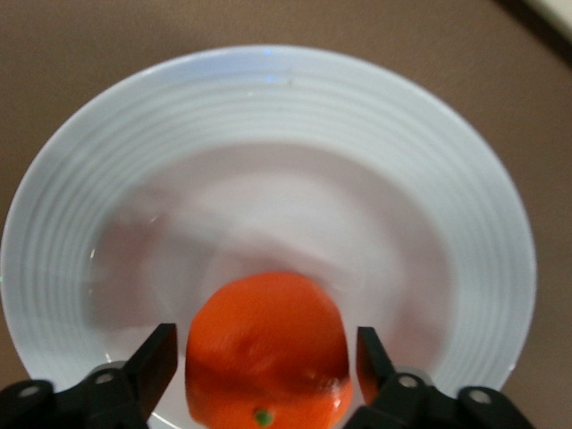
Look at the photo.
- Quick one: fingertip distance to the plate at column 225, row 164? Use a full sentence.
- The gap from the gripper tips to the plate is around 0.089 metres.
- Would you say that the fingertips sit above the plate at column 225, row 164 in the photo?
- No.
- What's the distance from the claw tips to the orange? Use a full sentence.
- Right now, the orange is 0.050 metres from the gripper tips.
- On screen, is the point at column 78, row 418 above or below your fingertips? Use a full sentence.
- In the picture, the point at column 78, row 418 is below the fingertips.
